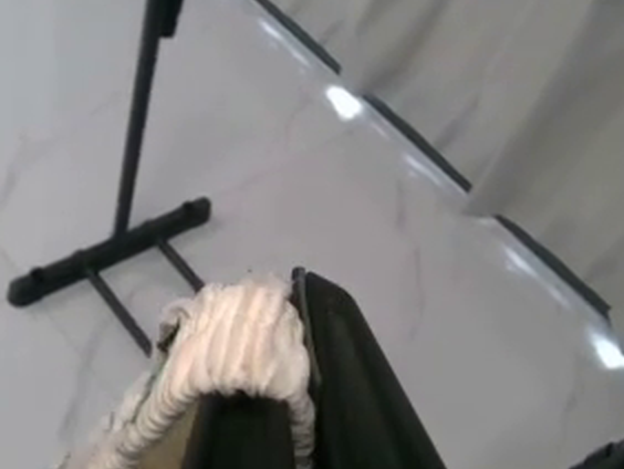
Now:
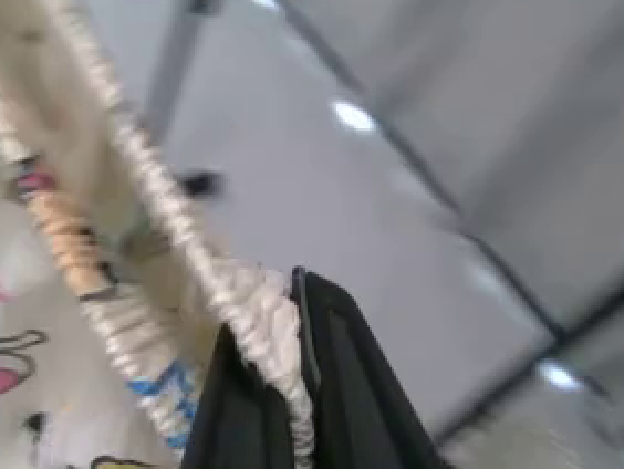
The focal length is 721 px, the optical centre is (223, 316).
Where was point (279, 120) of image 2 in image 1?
[261, 123]
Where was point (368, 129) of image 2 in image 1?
[358, 112]
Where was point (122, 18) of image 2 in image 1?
[69, 38]
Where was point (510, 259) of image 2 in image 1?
[539, 236]
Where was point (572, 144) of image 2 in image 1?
[596, 103]
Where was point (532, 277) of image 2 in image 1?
[567, 253]
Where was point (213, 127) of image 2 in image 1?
[190, 145]
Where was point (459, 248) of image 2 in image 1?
[481, 232]
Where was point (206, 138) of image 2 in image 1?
[185, 159]
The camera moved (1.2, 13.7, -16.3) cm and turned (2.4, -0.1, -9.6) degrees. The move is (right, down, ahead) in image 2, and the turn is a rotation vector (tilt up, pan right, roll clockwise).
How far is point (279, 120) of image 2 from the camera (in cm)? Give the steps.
Same point in image 1: (261, 123)
Lens distortion: small
Corrected for the turn = (261, 123) rotated by (-2.4, 0.1, 9.6) degrees = (291, 164)
Shift in y = 164 − 120 = 44 px
Pixels from centre = 164 − 316 = -152 px
Depth = (focal length × move down − pixels from centre × move ahead) / shift = (721 × 13.7 − (-152) × (-16.3)) / 44 = (9877.7 − 2477.6) / 44 = 7400.1 / 44 = 168.2 cm
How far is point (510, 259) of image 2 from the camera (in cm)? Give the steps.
Same point in image 1: (539, 236)
Lens distortion: small
Corrected for the turn = (539, 236) rotated by (-2.4, 0.1, 9.6) degrees = (546, 320)
Shift in y = 320 − 259 = 61 px
Pixels from centre = 320 − 316 = 4 px
Depth = (focal length × move down − pixels from centre × move ahead) / shift = (721 × 13.7 − 4 × (-16.3)) / 61 = (9877.7 − (-65.2)) / 61 = 9942.9 / 61 = 163.0 cm
